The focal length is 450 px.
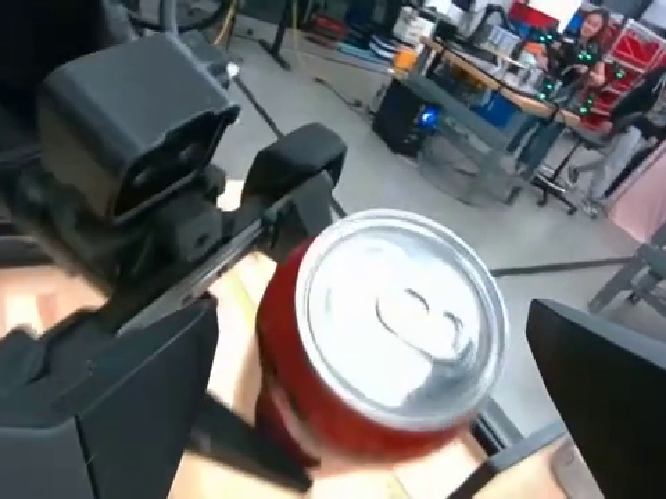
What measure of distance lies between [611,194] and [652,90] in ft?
3.15

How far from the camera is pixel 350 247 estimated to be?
4.06 inches

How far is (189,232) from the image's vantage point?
16.8cm

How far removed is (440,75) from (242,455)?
4108 millimetres

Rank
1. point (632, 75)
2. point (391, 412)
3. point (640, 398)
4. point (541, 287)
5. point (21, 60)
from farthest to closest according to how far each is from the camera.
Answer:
1. point (632, 75)
2. point (541, 287)
3. point (21, 60)
4. point (391, 412)
5. point (640, 398)

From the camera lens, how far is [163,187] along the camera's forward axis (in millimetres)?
151

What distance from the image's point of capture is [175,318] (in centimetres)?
9.5

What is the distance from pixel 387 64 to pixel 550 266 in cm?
313.2

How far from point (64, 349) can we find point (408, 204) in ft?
9.61

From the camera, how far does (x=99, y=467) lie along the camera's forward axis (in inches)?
2.50

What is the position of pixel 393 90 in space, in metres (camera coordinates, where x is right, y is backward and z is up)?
(0.492, -3.645, 1.291)

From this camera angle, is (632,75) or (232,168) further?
(632,75)

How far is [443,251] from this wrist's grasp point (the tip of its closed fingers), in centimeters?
2.3

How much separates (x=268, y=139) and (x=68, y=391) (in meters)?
2.99

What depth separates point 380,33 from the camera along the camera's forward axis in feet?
16.35

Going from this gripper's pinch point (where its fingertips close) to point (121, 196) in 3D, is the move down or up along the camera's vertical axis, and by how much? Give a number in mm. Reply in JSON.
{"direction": "up", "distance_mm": 33}

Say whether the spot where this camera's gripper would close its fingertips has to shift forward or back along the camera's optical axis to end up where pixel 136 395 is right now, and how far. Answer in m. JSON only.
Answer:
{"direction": "back", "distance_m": 0.037}

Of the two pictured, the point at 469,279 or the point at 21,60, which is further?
the point at 21,60

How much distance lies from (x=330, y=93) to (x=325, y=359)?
14.315 feet

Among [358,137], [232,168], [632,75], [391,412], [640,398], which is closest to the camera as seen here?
[640,398]

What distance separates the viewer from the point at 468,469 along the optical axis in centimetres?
51.1

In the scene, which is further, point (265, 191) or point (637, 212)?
point (637, 212)

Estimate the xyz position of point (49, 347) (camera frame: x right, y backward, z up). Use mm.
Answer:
(-81, -129, -28)

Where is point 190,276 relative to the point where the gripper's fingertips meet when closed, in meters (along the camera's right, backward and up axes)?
(-0.067, -0.065, 0.007)

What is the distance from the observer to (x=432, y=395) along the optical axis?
97 millimetres

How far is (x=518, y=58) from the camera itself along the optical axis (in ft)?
11.11

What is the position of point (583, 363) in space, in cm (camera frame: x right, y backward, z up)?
(4.8, -8.6, -2.2)
